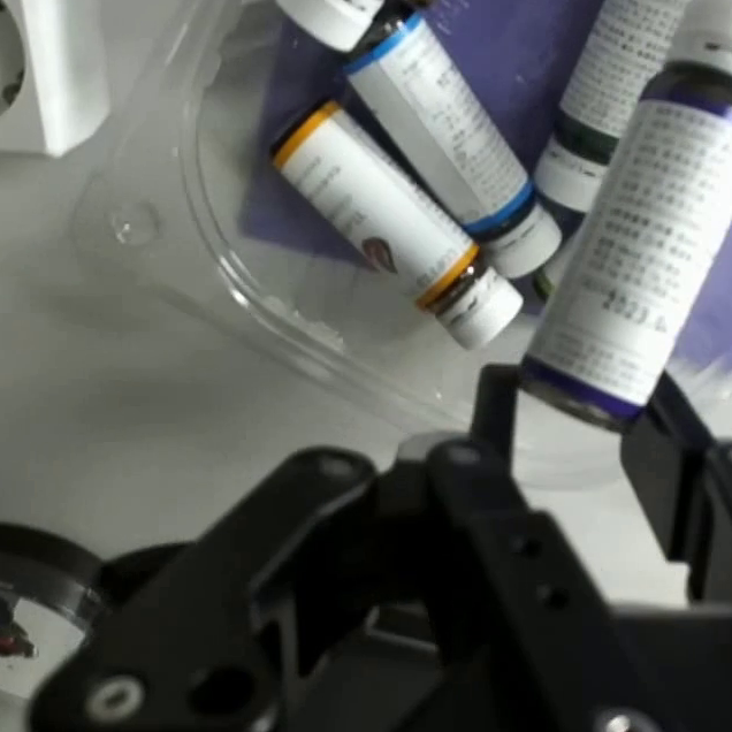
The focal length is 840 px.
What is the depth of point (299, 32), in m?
0.225
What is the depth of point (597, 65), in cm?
20.5
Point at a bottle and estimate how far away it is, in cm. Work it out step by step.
Position in the image: (689, 151)
Opposite edges: (606, 177), (727, 232)
Size in pixels = sqrt((727 - 606)**2 + (232 - 177)**2) = 133 px
True size ~ 2.4 cm
Distance = focal length * true size / size in pixels = 840 * 2.4 / 133 = 15.2 cm
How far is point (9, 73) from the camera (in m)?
0.212
